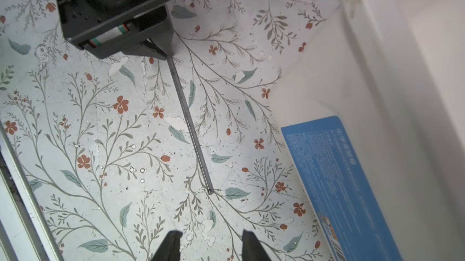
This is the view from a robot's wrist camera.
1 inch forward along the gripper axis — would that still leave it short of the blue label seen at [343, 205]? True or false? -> True.
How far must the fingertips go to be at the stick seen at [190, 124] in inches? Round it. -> 6 inches.
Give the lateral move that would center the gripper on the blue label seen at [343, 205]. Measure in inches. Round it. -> 5 inches right.
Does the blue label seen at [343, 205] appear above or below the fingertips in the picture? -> Above.
